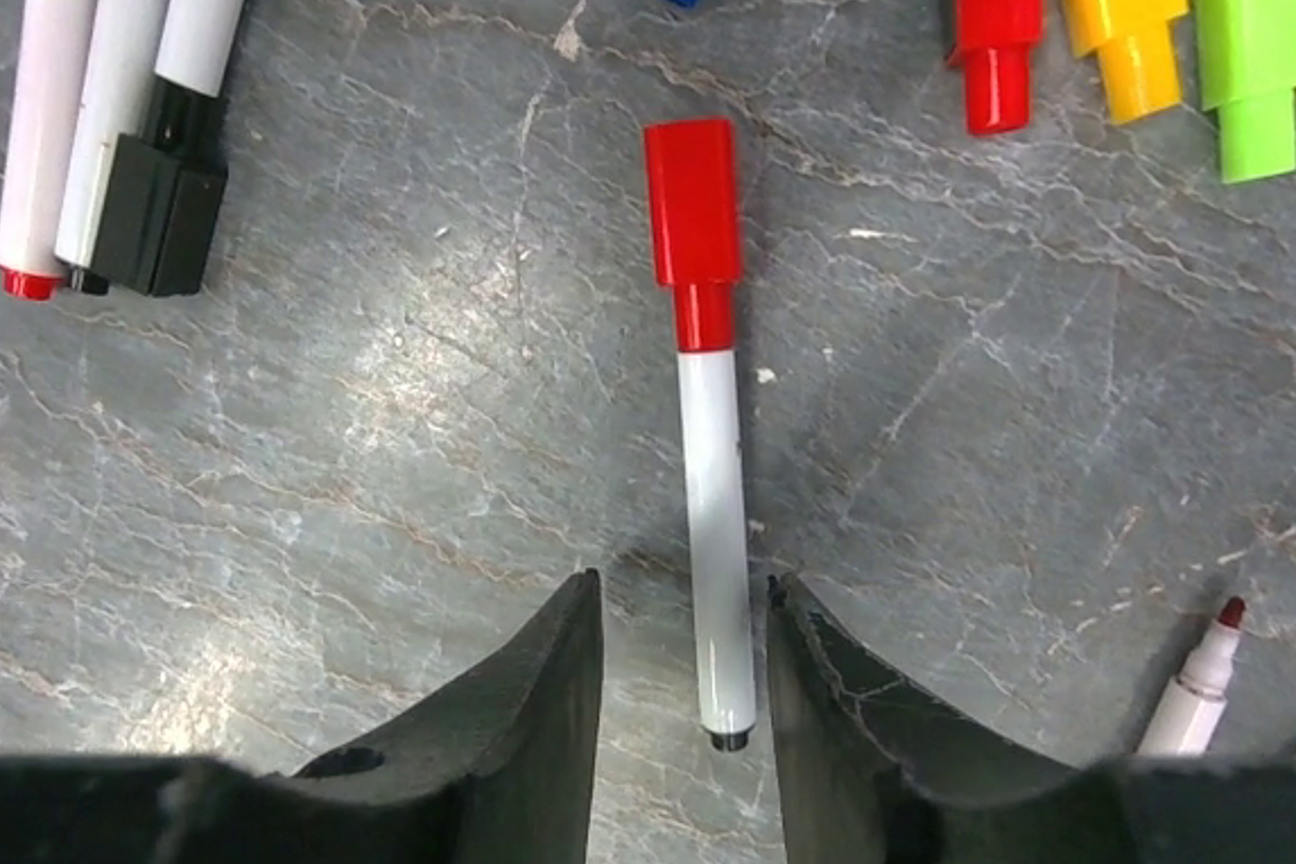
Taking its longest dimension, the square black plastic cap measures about 2.3 cm.
